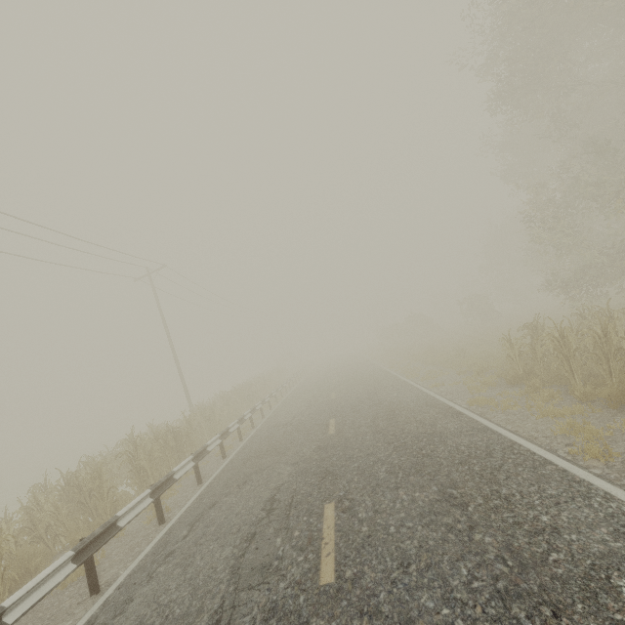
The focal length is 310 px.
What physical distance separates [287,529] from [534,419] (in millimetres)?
5730

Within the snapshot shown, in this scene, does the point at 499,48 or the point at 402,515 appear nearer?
the point at 402,515

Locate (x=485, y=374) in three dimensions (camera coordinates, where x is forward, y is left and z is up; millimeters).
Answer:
(12141, -6734, -2409)

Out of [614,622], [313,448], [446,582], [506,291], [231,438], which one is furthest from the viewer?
[506,291]

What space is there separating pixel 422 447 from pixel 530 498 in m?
2.57

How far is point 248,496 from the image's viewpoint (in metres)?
6.68

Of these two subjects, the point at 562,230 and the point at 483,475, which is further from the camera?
the point at 562,230

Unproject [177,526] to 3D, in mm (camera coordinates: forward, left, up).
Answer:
(6426, 2781, -4408)

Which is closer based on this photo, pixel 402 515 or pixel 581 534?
pixel 581 534

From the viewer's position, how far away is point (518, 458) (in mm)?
5148

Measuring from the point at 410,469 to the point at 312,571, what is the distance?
2.63 metres

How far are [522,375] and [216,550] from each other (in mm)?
9647

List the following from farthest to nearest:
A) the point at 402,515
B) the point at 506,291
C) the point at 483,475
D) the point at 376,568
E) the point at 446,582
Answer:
the point at 506,291 → the point at 483,475 → the point at 402,515 → the point at 376,568 → the point at 446,582

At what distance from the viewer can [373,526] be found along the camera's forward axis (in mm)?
4328

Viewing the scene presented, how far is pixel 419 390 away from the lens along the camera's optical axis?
39.6 ft

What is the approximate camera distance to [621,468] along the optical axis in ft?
14.5

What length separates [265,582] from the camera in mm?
3875

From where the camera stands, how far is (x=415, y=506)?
4523mm

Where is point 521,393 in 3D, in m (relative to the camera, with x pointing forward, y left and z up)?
(8.66, -5.81, -2.23)

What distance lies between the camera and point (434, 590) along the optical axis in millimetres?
3066

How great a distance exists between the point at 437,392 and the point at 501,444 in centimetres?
587

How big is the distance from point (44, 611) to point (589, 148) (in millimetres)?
28174
